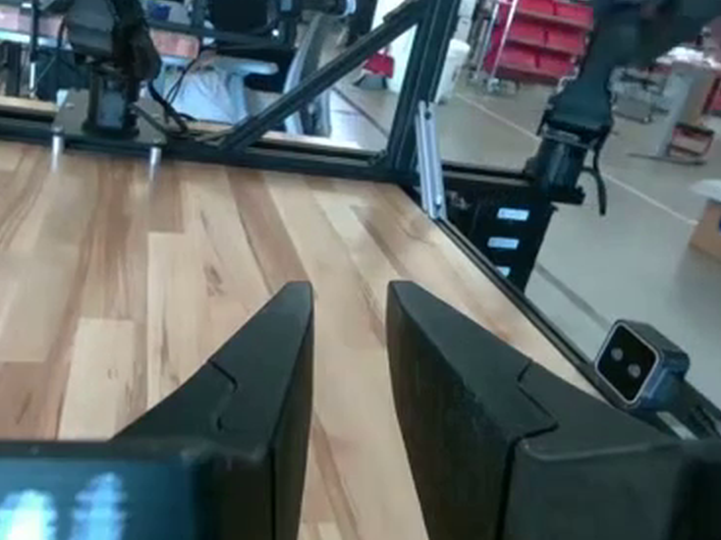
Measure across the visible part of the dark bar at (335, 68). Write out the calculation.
True size ≈ 29.3 cm
Edge pixels: (224, 150), (427, 2)
Size in the image = √((427 − 224)² + (150 − 2)²) = 251 px
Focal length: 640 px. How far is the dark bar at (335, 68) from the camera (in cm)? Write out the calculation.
Depth = focal length × true size ÷ size in the image = 640 × 29.3 ÷ 251 = 74.7 cm
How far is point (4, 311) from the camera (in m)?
0.410
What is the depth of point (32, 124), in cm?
72.8
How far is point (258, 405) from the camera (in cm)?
6.4
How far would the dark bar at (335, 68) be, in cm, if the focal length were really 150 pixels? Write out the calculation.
Depth = focal length × true size ÷ size in the image = 150 × 29.3 ÷ 251 = 17.5 cm
